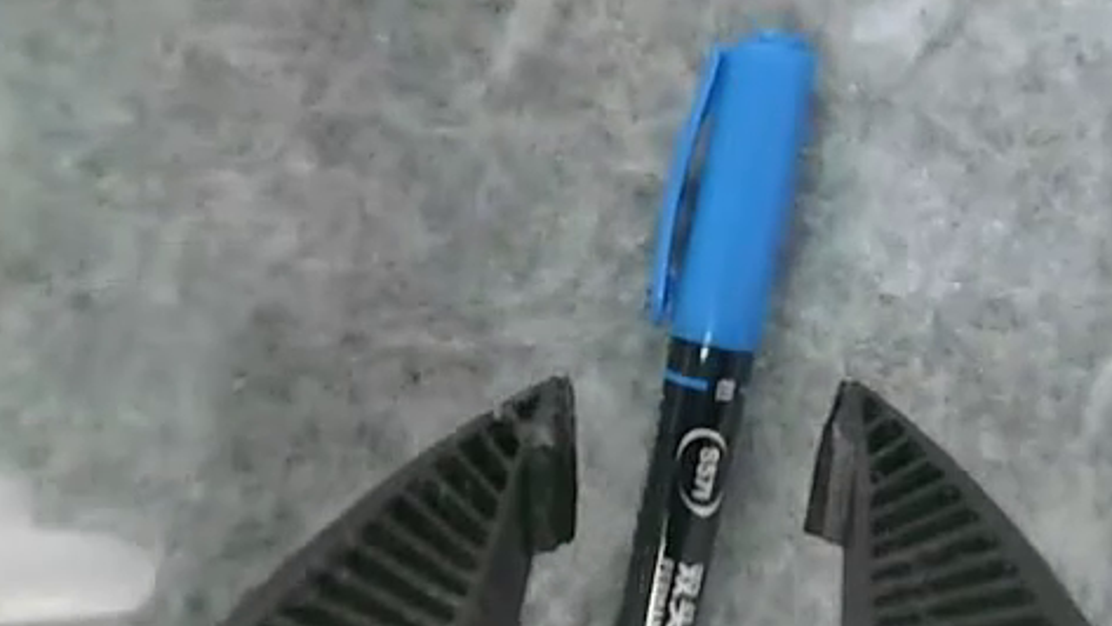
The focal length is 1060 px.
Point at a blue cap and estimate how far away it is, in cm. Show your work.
Pixel: (746, 128)
Edges: (697, 341), (765, 33)
Size in the image = sqrt((765 - 697)^2 + (341 - 33)^2) = 315 px
True size: about 4.0 cm
Depth = focal length * true size / size in the image = 1060 * 4.0 / 315 = 13.5 cm
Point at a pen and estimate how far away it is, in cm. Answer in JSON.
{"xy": [729, 187], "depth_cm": 13.4}
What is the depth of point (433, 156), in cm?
14.5
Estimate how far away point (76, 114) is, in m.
0.147
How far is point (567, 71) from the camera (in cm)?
14.6
